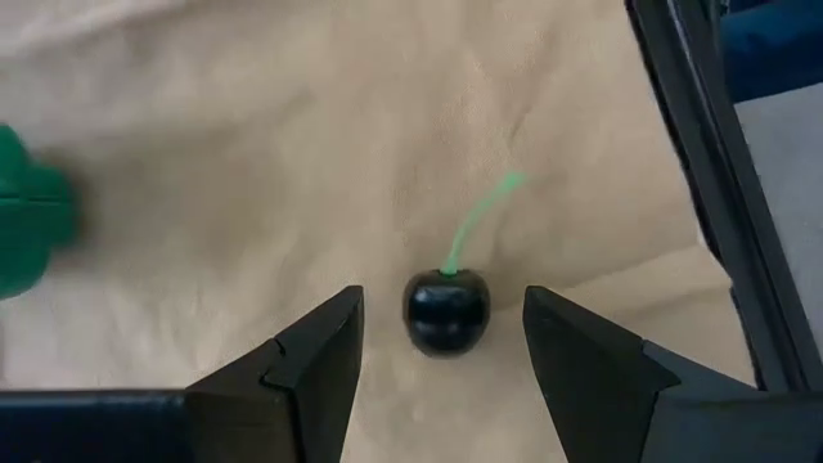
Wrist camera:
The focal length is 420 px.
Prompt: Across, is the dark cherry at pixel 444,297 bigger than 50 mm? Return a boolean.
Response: false

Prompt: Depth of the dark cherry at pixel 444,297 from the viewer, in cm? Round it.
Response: about 11 cm

